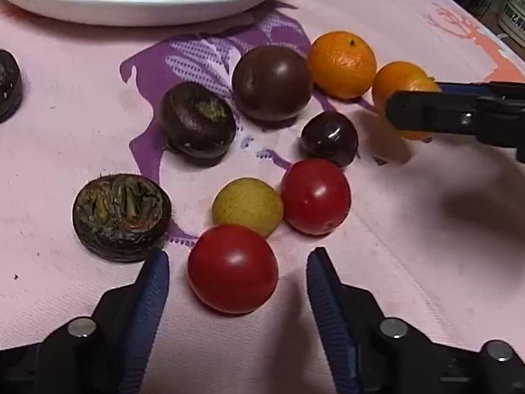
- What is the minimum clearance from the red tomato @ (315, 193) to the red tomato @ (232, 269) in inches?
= 1.0
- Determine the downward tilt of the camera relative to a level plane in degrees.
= 54
